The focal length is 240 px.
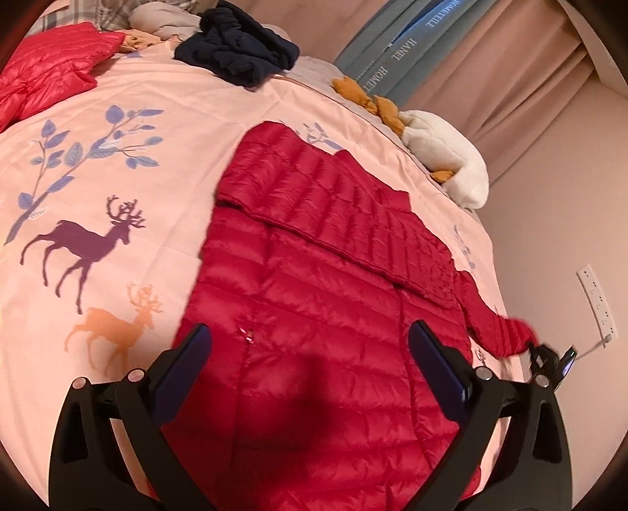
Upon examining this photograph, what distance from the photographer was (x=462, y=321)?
35.6 centimetres

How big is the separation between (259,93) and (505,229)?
152.1cm

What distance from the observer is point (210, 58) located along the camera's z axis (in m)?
0.404

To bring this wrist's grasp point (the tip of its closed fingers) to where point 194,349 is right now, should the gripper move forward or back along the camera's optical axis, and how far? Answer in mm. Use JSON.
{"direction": "back", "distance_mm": 42}

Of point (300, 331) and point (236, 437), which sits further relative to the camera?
point (300, 331)

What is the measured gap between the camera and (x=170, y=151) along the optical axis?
24.1cm

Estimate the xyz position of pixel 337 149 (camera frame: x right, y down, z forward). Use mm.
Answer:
(62, -252, 533)

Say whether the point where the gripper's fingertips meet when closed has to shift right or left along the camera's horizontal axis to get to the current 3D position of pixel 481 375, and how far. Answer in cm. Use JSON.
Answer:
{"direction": "right", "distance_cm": 6.0}

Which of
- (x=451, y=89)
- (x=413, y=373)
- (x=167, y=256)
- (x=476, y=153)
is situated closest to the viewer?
(x=167, y=256)

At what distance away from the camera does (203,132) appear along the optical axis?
0.969ft

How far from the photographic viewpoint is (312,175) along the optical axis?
0.965 ft

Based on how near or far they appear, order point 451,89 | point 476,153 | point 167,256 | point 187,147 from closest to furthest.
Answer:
1. point 167,256
2. point 187,147
3. point 476,153
4. point 451,89

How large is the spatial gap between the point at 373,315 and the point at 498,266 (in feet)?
4.503

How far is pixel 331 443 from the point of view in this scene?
0.429 feet

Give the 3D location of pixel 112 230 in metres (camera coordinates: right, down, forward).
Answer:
(-0.169, -0.021, 0.153)

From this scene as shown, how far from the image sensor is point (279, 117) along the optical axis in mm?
468

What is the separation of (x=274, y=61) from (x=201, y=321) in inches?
25.15

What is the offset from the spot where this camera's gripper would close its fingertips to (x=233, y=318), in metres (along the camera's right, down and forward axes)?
(-0.055, 0.010, 0.032)

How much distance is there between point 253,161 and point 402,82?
1.300 m

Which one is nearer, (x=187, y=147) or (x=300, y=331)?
(x=300, y=331)

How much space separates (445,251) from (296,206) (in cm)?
35.6

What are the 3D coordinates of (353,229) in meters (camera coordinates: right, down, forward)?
(0.050, -0.031, 0.283)

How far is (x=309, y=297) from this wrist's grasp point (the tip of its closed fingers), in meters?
0.076

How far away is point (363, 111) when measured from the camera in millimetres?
687

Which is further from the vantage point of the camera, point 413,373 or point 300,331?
point 413,373

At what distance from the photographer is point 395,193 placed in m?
0.466

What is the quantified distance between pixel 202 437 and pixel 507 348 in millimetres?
672
